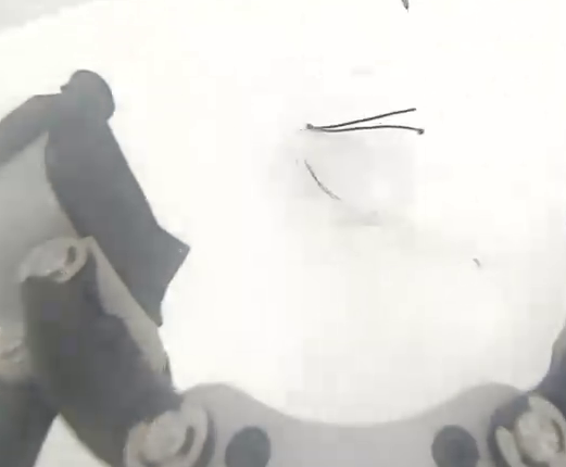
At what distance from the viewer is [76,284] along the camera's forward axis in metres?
0.085

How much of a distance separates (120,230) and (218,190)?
305 millimetres

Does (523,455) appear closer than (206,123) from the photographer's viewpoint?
Yes

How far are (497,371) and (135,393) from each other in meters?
0.376

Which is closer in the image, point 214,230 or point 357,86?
point 214,230

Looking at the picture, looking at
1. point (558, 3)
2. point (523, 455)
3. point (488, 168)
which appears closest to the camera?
point (523, 455)

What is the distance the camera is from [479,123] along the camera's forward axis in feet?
1.485

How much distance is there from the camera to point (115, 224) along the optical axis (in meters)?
0.099

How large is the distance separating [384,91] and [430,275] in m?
0.177

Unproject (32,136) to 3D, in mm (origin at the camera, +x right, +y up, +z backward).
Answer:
(-45, 20, -97)

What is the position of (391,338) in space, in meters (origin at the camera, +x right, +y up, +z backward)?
(0.086, -0.074, -0.391)

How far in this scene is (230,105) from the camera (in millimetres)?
420

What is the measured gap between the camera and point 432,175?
430mm

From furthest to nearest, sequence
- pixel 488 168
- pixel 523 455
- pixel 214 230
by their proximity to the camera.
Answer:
pixel 488 168 → pixel 214 230 → pixel 523 455

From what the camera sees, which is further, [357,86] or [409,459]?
[357,86]

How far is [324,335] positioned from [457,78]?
0.285m

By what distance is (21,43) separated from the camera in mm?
407

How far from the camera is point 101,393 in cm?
7.9

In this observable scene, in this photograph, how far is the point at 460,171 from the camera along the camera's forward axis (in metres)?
0.436

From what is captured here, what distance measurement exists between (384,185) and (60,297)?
36.3cm

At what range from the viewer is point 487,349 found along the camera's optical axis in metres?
0.398

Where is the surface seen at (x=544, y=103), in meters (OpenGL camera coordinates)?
(0.286, 0.139, -0.472)

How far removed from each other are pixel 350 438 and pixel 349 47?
44.2cm
